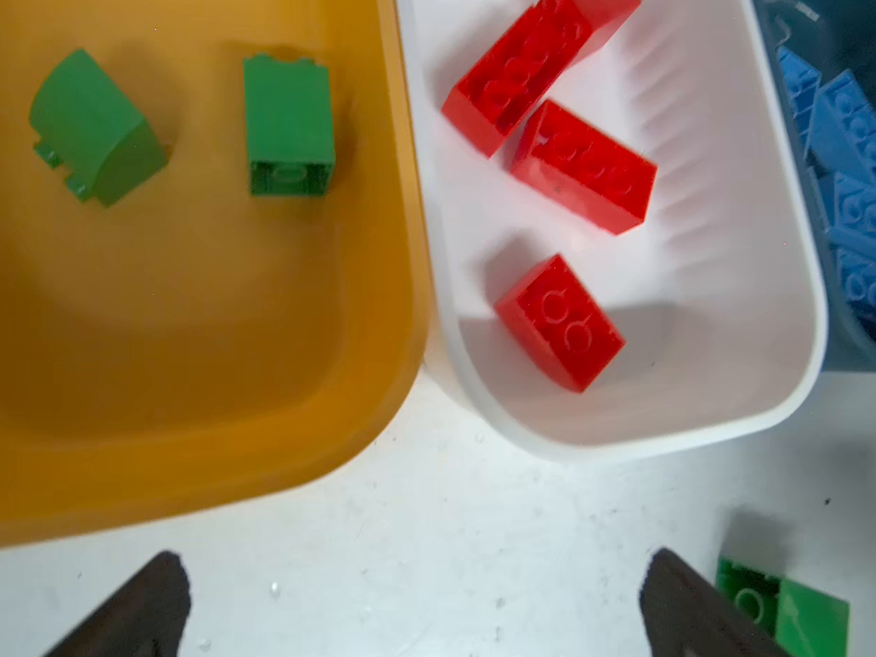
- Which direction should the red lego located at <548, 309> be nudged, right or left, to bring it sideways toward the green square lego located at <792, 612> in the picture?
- Right
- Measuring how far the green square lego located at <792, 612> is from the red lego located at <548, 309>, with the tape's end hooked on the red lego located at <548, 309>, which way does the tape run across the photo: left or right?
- Right
